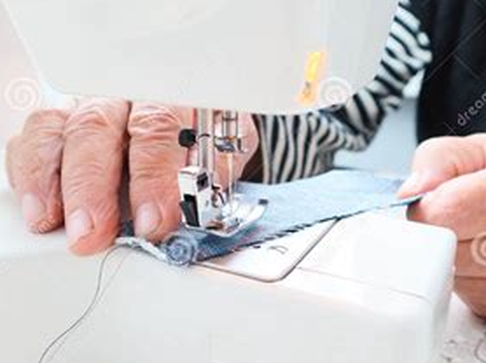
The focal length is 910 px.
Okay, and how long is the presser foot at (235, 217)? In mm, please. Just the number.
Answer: 33
